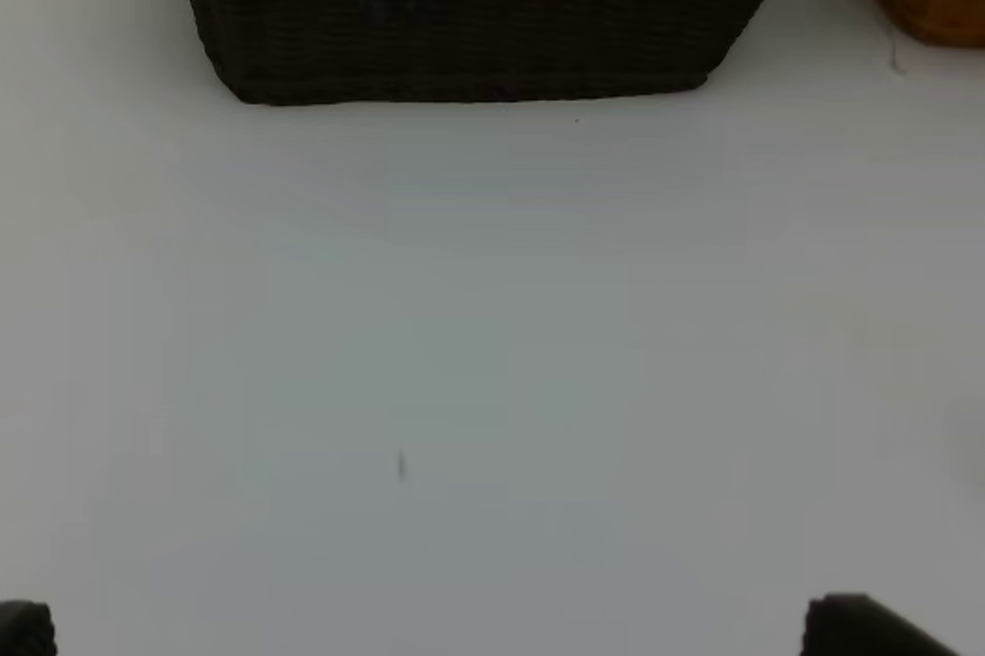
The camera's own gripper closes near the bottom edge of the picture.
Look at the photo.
Looking down from my wrist, is the dark brown basket located at (324, 6) off to my left? (yes/no)
Answer:
Yes.
how far ahead along the gripper direction is the dark brown basket located at (324, 6)
Measure in centimeters. Tell me briefly.
Answer:
Roughly 39.9 centimeters ahead of the tips.
In the wrist-mounted camera's picture, how far above or below the tool's aim does the dark brown basket located at (324, 6) appear? Measure in centimeters. Tell me briefly.
Answer:
You need 2.5 centimeters up.
